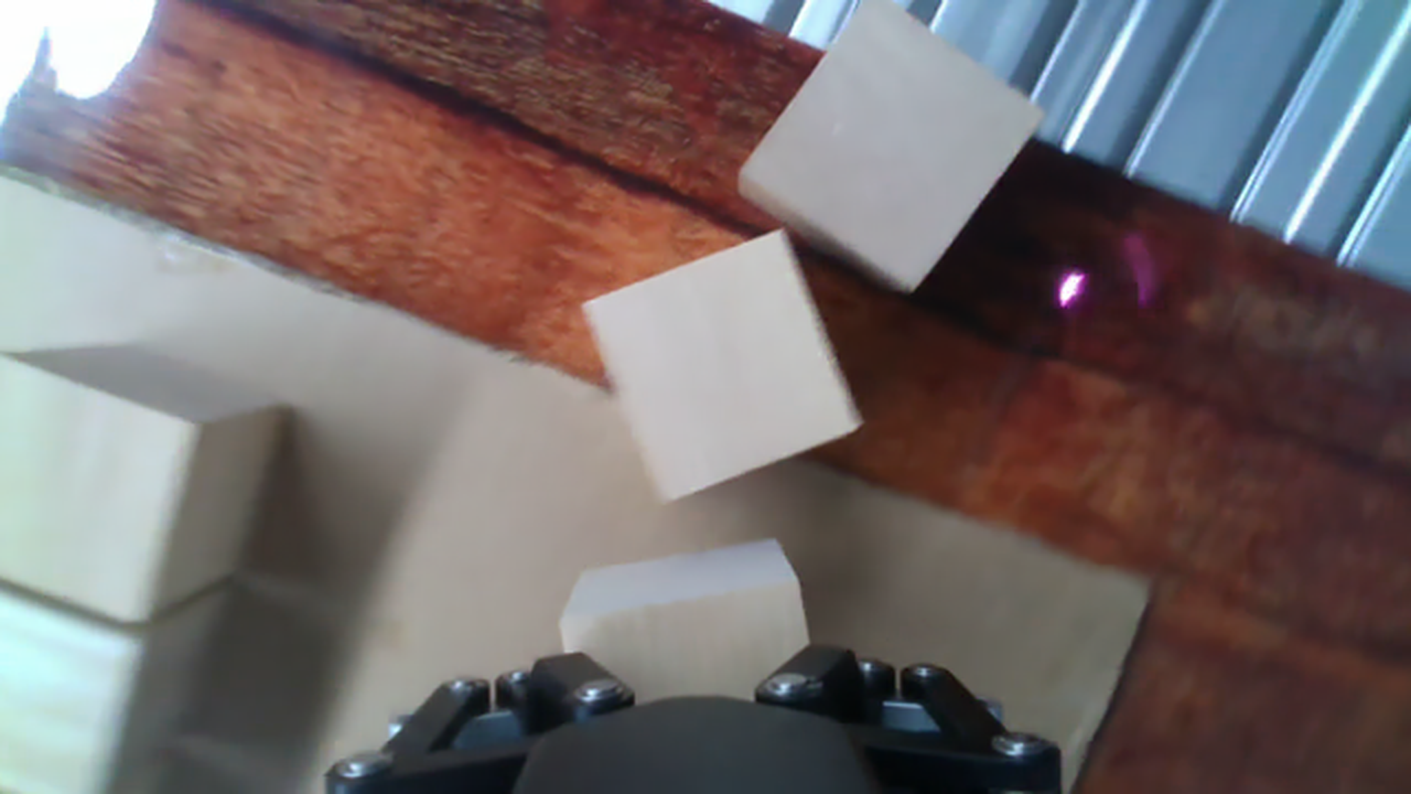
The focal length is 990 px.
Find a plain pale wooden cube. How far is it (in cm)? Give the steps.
Pixel: (898, 133)
Endpoints: (803, 87), (972, 211)
Span in the image = √((972 - 803)² + (211 - 87)²) = 210 px
Physical span ≈ 5.7 cm
Depth = focal length · physical span / span in the image = 990 · 5.7 / 210 = 26.9 cm
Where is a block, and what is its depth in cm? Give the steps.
Pixel: (713, 340)
Endpoints: (684, 267), (761, 467)
Span in the image = √((761 - 684)² + (467 - 267)²) = 214 px
Physical span ≈ 5.9 cm
Depth = focal length · physical span / span in the image = 990 · 5.9 / 214 = 27.3 cm
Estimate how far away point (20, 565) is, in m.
0.28
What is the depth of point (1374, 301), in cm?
33.3
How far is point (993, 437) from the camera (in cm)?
33.9
